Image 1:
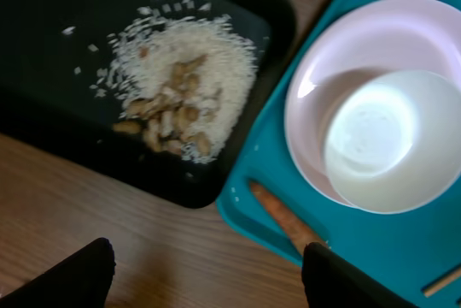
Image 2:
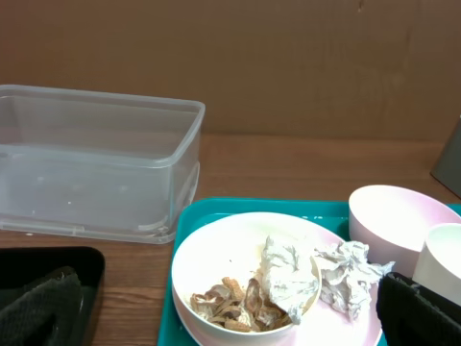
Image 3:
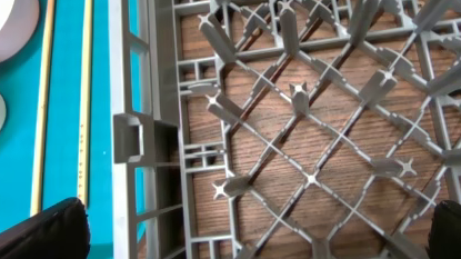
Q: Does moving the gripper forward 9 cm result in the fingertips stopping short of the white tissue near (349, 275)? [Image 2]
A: yep
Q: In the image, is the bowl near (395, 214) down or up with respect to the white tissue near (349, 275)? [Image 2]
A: up
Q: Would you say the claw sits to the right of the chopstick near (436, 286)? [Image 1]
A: nope
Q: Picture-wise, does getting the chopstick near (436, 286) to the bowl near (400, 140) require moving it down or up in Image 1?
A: up
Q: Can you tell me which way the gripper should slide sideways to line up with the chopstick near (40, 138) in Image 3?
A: left
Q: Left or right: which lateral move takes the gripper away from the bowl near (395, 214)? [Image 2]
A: left
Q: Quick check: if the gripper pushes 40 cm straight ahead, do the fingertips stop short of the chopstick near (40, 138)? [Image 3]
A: nope
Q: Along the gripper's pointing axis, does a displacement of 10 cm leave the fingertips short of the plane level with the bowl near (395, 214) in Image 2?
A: yep
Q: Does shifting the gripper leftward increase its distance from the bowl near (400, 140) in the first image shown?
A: yep
